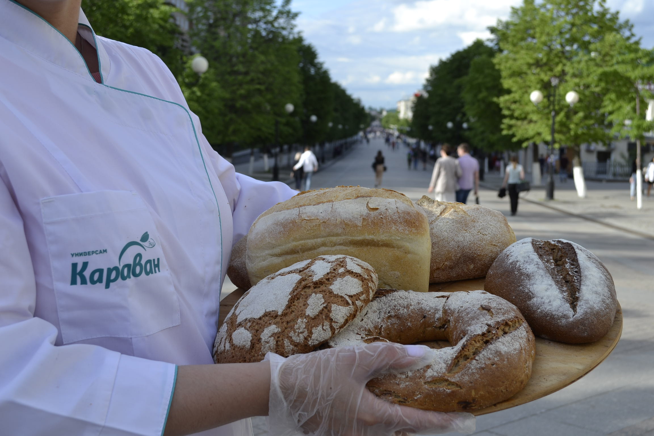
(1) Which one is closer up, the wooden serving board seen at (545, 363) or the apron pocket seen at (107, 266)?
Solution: the apron pocket
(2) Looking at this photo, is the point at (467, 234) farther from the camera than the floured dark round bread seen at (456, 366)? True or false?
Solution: true
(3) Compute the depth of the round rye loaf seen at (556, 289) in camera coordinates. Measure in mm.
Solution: 1035 mm
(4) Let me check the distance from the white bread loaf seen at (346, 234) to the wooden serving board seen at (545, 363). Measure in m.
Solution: 0.298 m
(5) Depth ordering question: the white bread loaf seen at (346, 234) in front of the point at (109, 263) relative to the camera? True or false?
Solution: false
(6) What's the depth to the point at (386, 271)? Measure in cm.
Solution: 107.9 cm
